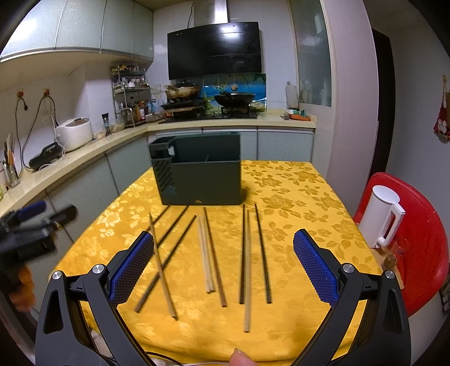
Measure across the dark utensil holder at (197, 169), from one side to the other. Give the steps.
Real span ≈ 16.8 cm
Opposite edges: (194, 135), (196, 204)
Span in the image = √((196 - 194)² + (204 - 135)²) = 69 px
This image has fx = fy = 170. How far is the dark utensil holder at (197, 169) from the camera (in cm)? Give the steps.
Distance from the camera = focal length × real span / span in the image = 170 × 16.8 / 69 = 41.4 cm
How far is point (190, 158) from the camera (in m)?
0.418
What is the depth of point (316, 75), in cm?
84.6
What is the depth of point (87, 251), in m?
0.276
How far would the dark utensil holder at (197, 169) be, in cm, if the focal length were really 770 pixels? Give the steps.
Distance from the camera = focal length × real span / span in the image = 770 × 16.8 / 69 = 187.5 cm
